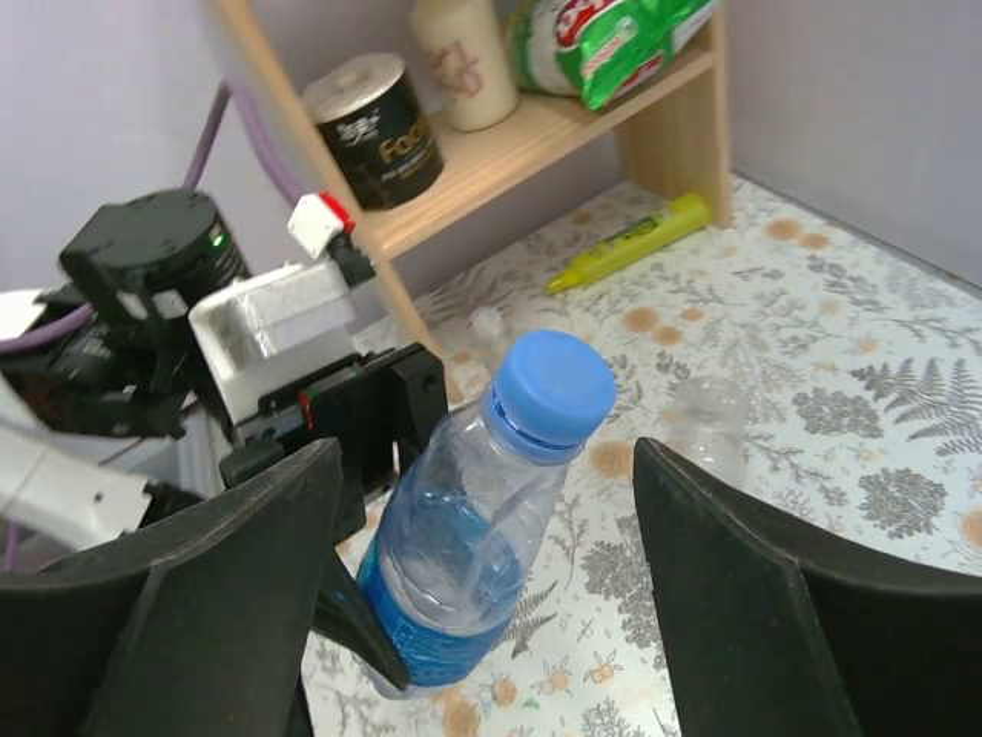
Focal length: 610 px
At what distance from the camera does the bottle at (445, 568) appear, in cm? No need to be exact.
20 centimetres
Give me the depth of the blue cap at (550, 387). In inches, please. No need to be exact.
6 inches
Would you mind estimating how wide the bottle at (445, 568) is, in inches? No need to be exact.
2 inches
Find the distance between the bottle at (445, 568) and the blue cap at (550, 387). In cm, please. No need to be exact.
8 centimetres
